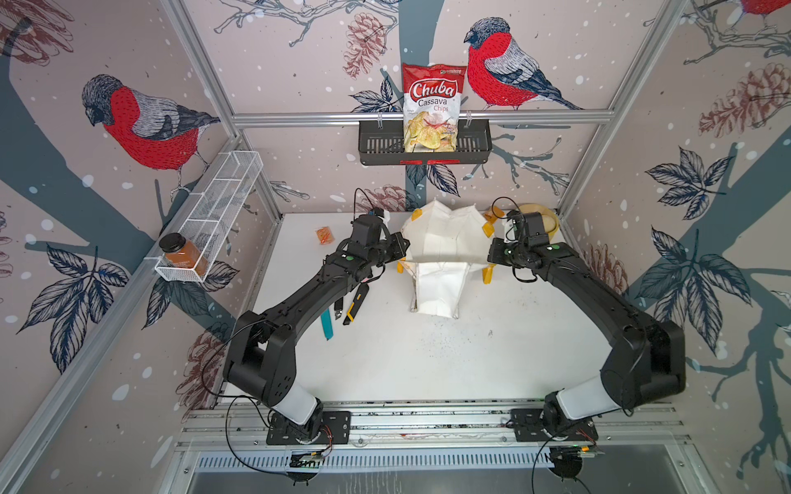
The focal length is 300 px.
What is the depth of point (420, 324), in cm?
92.1
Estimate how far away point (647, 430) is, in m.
0.75
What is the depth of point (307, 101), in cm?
93.5
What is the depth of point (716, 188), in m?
0.66
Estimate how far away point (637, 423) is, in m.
0.76
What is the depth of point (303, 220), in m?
1.23
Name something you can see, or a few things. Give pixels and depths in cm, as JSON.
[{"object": "Chuba cassava chips bag", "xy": [431, 93], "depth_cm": 86.6}, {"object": "aluminium rail frame", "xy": [656, 439], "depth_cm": 72.8}, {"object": "orange snack packet", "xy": [325, 236], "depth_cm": 113.4}]
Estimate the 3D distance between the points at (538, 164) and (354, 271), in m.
0.88
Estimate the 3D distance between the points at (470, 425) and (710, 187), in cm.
78.9
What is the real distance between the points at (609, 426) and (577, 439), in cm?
10.4
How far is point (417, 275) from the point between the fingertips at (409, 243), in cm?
11.2
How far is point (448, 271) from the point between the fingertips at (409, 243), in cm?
14.0
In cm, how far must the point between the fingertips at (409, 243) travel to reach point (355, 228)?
23.6
